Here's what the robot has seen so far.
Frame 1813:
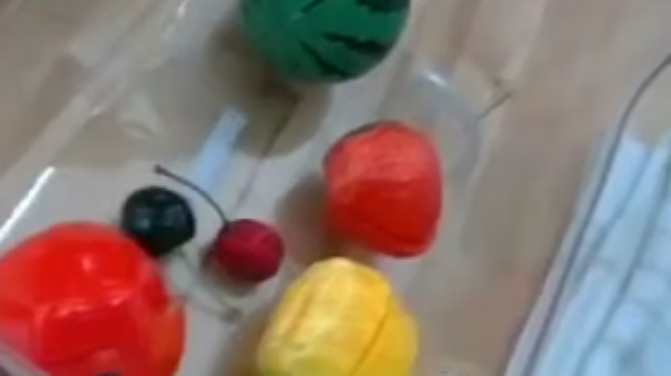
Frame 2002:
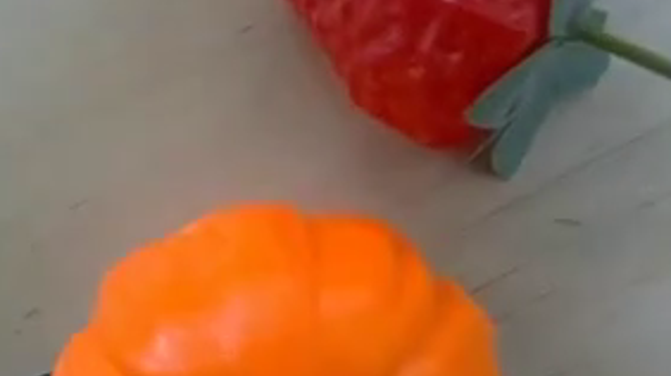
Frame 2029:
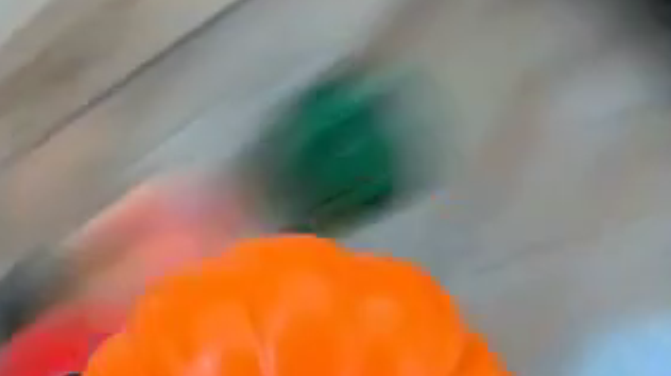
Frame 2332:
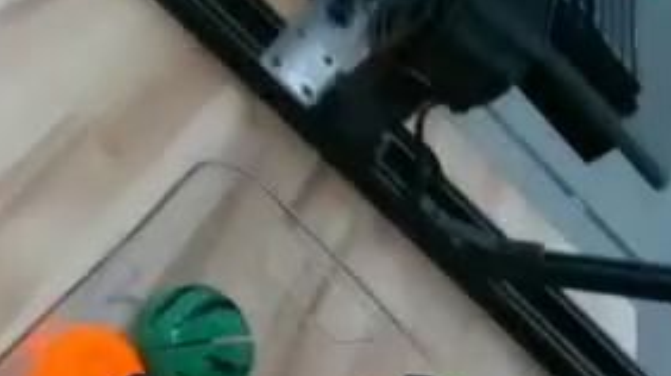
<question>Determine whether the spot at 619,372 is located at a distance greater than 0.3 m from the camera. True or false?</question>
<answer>True</answer>
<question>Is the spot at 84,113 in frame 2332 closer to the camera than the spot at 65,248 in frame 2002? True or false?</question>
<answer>False</answer>
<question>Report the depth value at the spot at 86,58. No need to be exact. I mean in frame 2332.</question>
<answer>Roughly 0.47 m</answer>
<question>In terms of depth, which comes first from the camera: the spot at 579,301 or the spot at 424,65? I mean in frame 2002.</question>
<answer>The spot at 424,65</answer>
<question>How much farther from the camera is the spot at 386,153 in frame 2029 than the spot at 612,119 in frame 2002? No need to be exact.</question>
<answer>0.21 m</answer>
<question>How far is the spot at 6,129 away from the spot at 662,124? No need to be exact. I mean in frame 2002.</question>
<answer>Roughly 0.09 m</answer>
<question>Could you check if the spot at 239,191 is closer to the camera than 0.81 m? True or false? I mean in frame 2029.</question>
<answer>True</answer>
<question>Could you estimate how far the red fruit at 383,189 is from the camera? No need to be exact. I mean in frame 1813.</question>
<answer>Roughly 0.27 m</answer>
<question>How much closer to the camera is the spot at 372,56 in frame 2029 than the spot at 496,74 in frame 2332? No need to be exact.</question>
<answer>0.11 m</answer>
